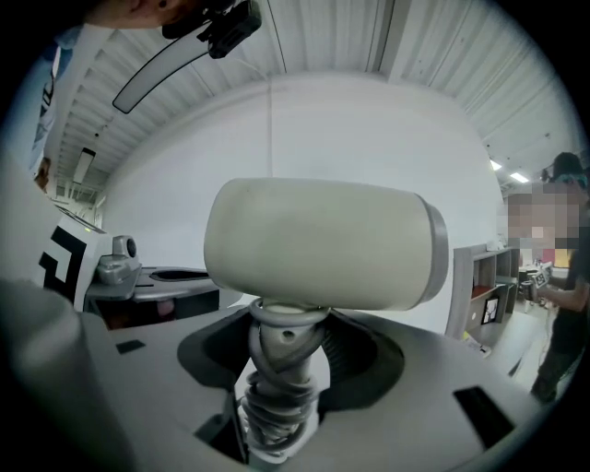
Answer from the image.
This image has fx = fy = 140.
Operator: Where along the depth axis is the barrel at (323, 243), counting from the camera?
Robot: 56 millimetres from the camera.
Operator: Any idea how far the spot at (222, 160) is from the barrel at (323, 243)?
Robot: Roughly 925 millimetres.
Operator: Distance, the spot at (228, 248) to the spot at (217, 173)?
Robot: About 870 millimetres apart.
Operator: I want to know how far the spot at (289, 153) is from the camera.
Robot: Roughly 670 millimetres.
